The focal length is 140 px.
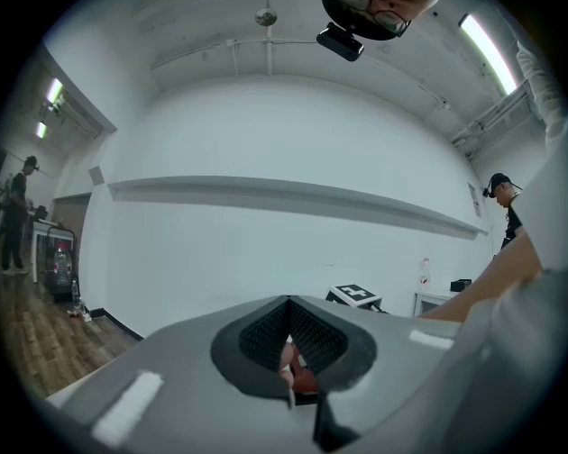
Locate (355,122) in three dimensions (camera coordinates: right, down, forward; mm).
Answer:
(624, -915, 931)

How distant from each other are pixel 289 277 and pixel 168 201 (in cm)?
108.0

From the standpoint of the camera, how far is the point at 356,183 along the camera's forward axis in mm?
797

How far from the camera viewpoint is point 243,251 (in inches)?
32.69

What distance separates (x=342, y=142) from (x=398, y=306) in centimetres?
134.6

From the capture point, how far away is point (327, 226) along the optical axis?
88.6 centimetres

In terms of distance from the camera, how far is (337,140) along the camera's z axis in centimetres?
86.7

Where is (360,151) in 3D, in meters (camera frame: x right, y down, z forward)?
(0.567, -0.564, 0.857)

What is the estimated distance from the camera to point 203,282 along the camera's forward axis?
773 mm

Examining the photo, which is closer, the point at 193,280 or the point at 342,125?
the point at 193,280

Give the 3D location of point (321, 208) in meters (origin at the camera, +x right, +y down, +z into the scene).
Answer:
(0.257, -0.128, 0.909)

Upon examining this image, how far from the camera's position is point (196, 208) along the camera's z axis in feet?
2.86

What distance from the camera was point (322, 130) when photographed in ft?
2.88

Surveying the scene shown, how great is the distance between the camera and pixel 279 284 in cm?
80.0

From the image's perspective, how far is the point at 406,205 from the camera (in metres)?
0.83

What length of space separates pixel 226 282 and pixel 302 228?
596 millimetres

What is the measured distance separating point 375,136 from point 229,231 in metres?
1.41

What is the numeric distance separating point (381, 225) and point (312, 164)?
698 mm

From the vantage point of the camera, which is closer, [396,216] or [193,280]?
[193,280]

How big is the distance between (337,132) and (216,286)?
1.40 meters

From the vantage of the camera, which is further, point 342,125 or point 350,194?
point 342,125
